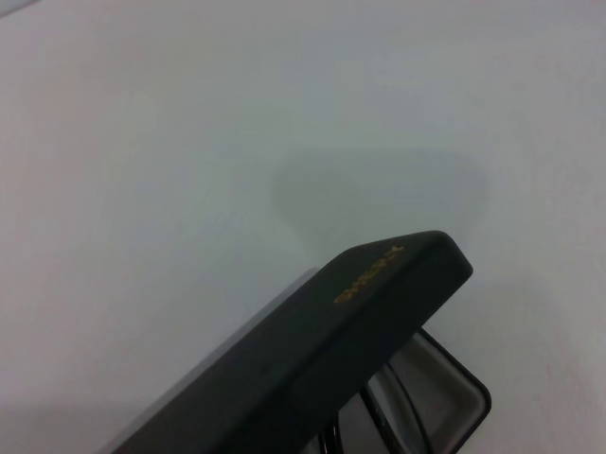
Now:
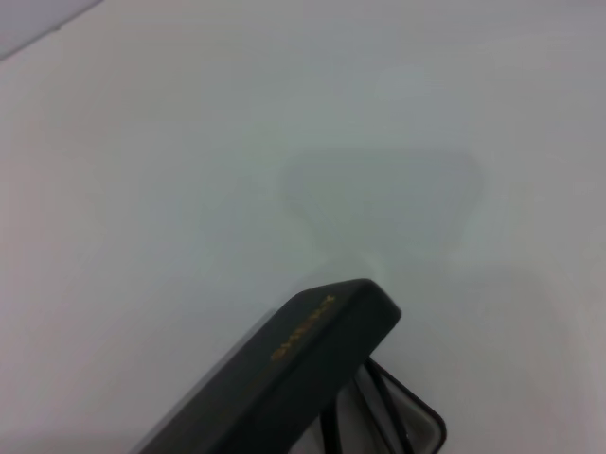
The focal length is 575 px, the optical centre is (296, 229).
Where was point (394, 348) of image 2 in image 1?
[436, 319]
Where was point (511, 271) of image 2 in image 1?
[559, 256]
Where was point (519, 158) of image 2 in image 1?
[571, 145]
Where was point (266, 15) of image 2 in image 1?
out of view
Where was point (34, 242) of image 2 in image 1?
[76, 175]
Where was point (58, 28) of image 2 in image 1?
out of view
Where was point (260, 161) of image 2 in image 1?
[310, 120]
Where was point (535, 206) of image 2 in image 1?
[585, 194]
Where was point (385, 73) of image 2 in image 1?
[442, 47]
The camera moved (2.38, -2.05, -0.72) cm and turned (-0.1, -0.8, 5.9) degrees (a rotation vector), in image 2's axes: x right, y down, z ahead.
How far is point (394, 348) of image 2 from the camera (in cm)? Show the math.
In image 1: (436, 319)
Lens distortion: small
With the camera's turn undone = (436, 319) rotated by (0.1, 0.8, -5.9) degrees = (453, 303)
Parallax in x = 453 − 394 = 59 px
Pixels from centre = 453 − 296 = 157 px
Depth = (focal length × move right − pixels from centre × move ahead) / parallax = (575 × 2.38 − 157 × (-0.72)) / 59 = (1368.5 − (-113.04)) / 59 = 1481.54 / 59 = 25.1 cm
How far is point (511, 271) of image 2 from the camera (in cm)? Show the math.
In image 1: (559, 256)
Lens distortion: small
With the camera's turn undone = (559, 256) rotated by (0.1, 0.8, -5.9) degrees = (570, 227)
Parallax in x = 570 − 511 = 59 px
Pixels from centre = 570 − 296 = 274 px
Depth = (focal length × move right − pixels from centre × move ahead) / parallax = (575 × 2.38 − 274 × (-0.72)) / 59 = (1368.5 − (-197.28)) / 59 = 1565.78 / 59 = 26.5 cm
